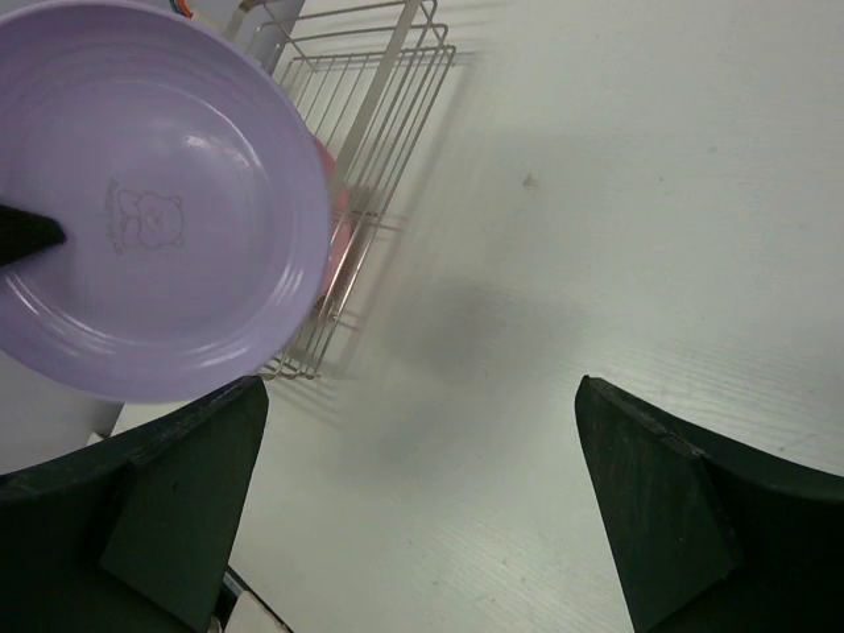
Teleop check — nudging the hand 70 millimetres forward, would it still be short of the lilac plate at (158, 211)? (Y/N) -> Y
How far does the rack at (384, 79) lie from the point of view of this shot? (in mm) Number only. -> 442
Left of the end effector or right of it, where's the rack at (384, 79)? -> left
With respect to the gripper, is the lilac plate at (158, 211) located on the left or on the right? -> left
